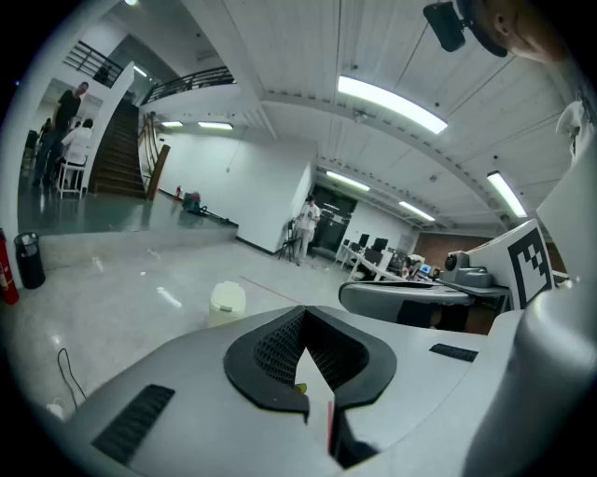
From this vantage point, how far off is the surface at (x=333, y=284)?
It's about 280.2 centimeters away.
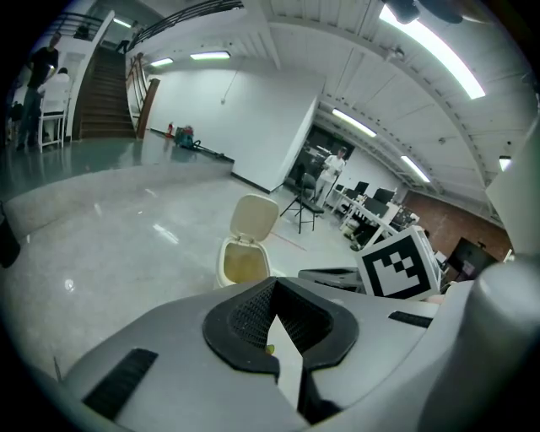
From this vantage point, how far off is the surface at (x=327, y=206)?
It's about 455.3 centimeters away.
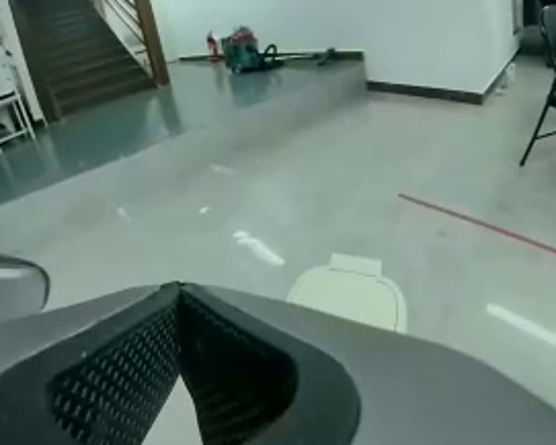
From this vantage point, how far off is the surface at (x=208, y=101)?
It's about 220.0 centimeters away.
